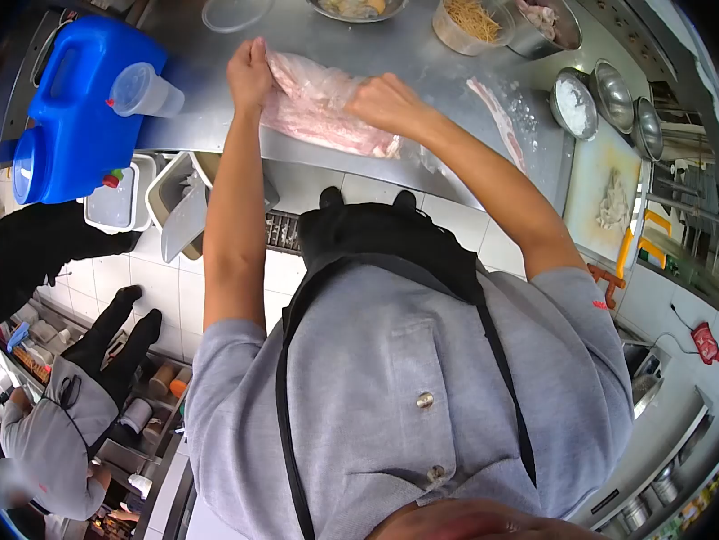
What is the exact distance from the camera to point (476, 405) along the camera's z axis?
0.16m

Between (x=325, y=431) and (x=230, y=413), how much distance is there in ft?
0.24

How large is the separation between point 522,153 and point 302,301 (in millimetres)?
502

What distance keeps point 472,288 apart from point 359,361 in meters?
0.13

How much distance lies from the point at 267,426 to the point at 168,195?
87.0cm

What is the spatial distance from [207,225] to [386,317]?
24.1 centimetres

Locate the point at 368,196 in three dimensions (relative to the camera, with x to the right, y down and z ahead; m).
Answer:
(0.045, -0.346, 1.272)

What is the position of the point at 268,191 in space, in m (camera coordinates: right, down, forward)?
(-0.443, -0.386, 1.257)

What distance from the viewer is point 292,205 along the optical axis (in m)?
1.27

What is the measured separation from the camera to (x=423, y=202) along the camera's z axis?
51.86 inches

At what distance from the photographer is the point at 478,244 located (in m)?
1.41

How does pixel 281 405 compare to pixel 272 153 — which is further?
pixel 272 153

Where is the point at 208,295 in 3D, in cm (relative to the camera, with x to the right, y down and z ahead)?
(-17.3, 2.9, 28.2)

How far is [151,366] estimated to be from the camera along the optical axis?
123.9 cm

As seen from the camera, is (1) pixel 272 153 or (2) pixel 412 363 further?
(1) pixel 272 153

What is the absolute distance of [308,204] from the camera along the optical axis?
1.28 metres

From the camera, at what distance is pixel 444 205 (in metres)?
1.32

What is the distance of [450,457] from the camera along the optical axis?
0.427 ft

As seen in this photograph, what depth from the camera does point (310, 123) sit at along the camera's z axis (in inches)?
15.11

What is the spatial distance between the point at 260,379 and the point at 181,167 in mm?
857

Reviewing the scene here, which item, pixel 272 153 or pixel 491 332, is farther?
pixel 272 153
